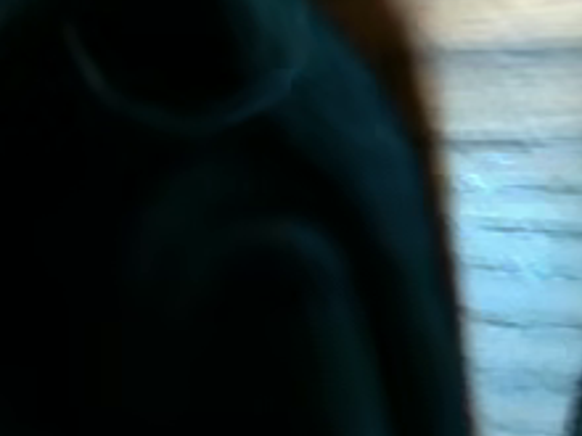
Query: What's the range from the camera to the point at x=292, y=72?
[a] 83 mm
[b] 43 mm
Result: [a] 83 mm
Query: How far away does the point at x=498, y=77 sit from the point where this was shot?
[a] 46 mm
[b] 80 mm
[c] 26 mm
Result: [b] 80 mm
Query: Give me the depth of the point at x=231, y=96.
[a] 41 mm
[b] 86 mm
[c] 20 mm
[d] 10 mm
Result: [b] 86 mm
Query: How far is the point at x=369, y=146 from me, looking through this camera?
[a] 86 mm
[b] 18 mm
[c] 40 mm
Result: [a] 86 mm
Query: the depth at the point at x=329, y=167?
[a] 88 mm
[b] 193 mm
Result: [a] 88 mm
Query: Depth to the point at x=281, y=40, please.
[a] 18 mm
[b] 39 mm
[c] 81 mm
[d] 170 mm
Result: [c] 81 mm
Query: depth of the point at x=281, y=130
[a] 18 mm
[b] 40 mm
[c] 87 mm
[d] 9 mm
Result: [c] 87 mm
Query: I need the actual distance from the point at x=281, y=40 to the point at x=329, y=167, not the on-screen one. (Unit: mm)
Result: 15 mm.
